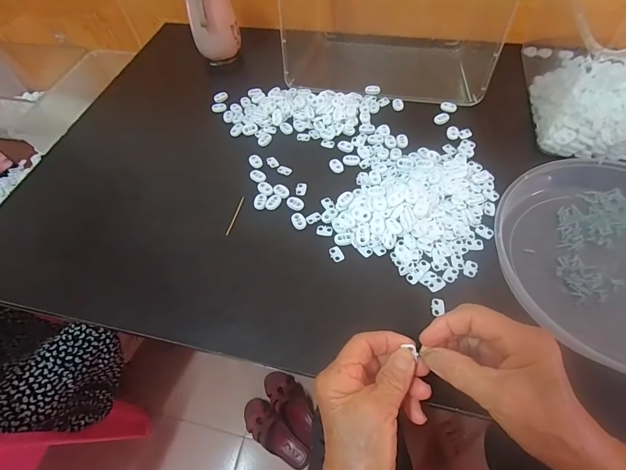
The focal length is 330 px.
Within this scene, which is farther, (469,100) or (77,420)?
(77,420)

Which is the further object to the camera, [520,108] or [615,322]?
[520,108]

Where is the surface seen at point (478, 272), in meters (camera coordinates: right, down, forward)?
(0.176, 0.040, 0.353)

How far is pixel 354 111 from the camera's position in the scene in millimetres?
481

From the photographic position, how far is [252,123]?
0.489 meters

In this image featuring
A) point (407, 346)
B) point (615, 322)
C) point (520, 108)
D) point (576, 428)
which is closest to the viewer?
point (576, 428)

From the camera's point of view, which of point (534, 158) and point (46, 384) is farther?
point (46, 384)

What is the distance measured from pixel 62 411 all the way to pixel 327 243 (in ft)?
2.351

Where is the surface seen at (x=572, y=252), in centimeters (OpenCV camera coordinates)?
(27.8, 1.8, 35.6)

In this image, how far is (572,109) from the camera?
42.7 centimetres

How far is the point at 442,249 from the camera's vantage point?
0.364 metres

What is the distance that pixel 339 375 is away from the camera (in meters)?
0.238

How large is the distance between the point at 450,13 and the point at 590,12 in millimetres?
209

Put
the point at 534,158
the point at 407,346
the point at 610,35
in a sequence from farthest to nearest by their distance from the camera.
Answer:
the point at 610,35 → the point at 534,158 → the point at 407,346

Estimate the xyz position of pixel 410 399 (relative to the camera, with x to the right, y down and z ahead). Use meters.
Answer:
(0.079, 0.133, 0.269)

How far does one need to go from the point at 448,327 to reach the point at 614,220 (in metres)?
0.280

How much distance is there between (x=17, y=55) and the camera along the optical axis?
1.054 meters

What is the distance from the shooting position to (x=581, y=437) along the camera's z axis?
7.94 inches

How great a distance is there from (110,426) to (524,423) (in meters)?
0.967

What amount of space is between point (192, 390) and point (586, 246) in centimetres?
104.5

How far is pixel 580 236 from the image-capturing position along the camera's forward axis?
1.197ft

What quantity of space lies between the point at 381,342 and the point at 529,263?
20.5cm

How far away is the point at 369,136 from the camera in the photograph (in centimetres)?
46.4
